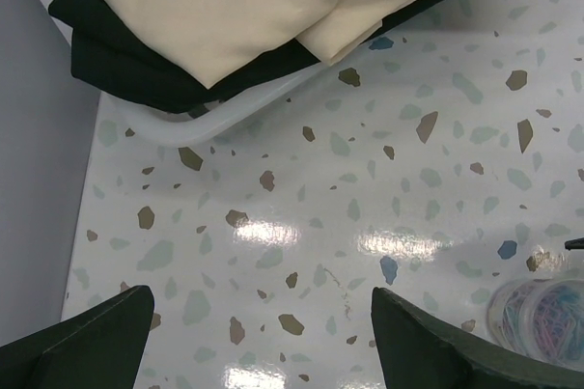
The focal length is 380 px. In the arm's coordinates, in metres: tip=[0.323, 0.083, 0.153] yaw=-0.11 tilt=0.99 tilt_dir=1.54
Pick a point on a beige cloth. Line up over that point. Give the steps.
Beige cloth: pixel (211, 36)
Spot straight below the gripper: (289, 290)
Gap right in the image ≈ -0.025 m
Gap up in the image ≈ 0.117 m
Image right, in the arm's axes = (cos(yaw), sin(yaw)) = (cos(-0.11), sin(-0.11)) = (0.994, -0.110)
Image up, in the arm's axes = (-sin(yaw), cos(yaw)) = (0.110, 0.994)
Move = gap right * image right + gap up * image up = -0.025 * (0.994, -0.110) + 0.117 * (0.110, 0.994) = (-0.012, 0.119) m
Goal = tip + move = (0.323, 0.083) + (-0.012, 0.119) = (0.311, 0.202) m
Distance to move = sqrt((-0.012)^2 + 0.119^2) = 0.120 m
Lined up before moving (within 0.02 m)? 0.120 >= 0.02, so no
